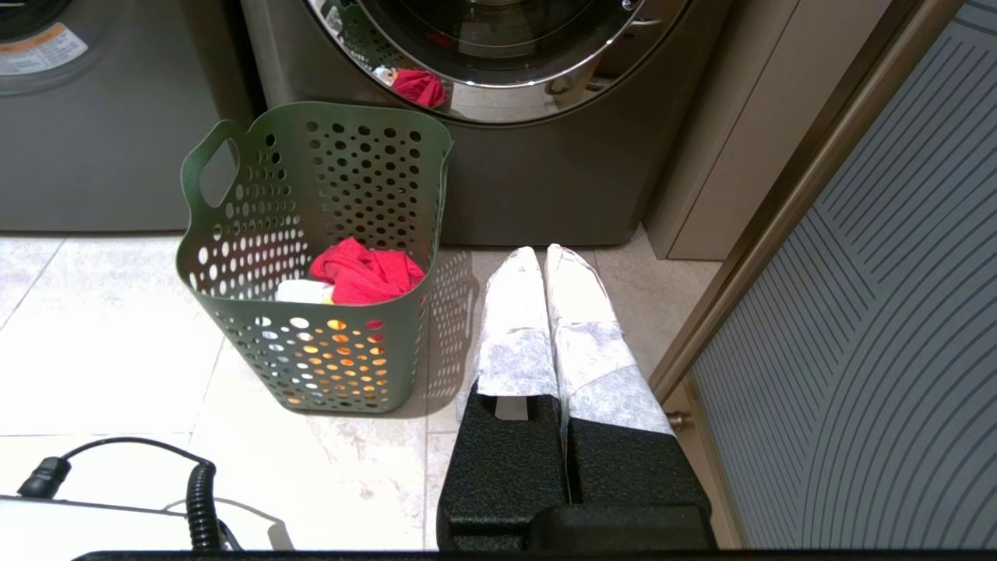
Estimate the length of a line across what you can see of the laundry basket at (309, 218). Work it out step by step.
Real size ≈ 45.0 cm
Opposite edges: (287, 409), (323, 102)
Size in pixels = √((323 − 287)² + (409 − 102)²) = 309 px
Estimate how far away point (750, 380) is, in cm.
58.4
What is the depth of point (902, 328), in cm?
39.6
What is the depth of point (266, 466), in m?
0.691
